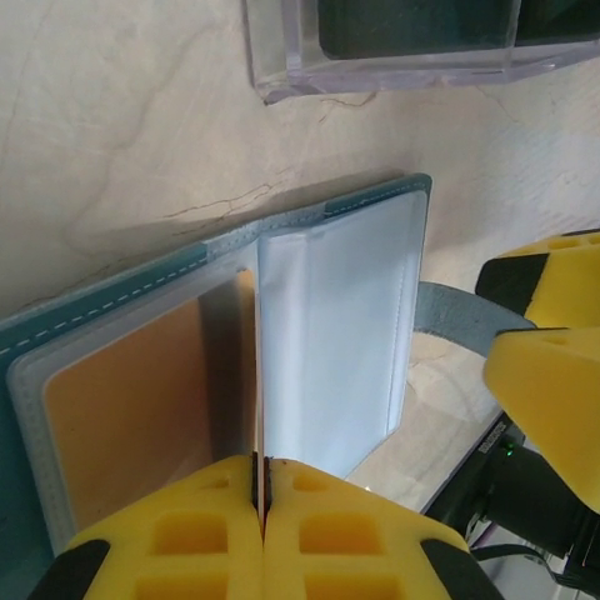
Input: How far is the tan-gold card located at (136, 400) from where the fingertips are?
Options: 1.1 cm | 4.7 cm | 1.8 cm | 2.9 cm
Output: 2.9 cm
